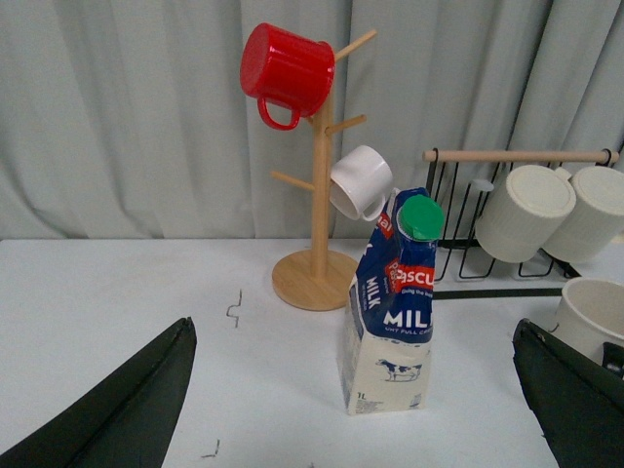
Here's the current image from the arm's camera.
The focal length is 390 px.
Prompt: Okay, the point at (19, 146) versus the point at (516, 186): which one's closer to the camera?
Response: the point at (516, 186)

Prompt: the depth at the point at (180, 58)? I need it in centimeters. A rough figure will do.
Response: approximately 45 centimetres

Prompt: How much deeper does the point at (493, 119) sit in the image than the point at (155, 427)? I need it in centimeters. A rough figure will do.
Response: approximately 44 centimetres

Prompt: how far between the point at (180, 58) and the point at (155, 427)
I need it in centimeters. A rough figure will do.
Response: approximately 47 centimetres

Prompt: How far apart are the point at (19, 146) and the point at (427, 103) in real space, point to point? I need it in centimeters. A rough figure will do.
Response: approximately 55 centimetres

Prompt: nearer the camera? the point at (305, 354) or the point at (427, 103)
Response: the point at (305, 354)

Prompt: Measure the straight-line distance from the point at (305, 354) to the point at (516, 186). I need it in centimeters. A rough figure will do.
Response: approximately 30 centimetres

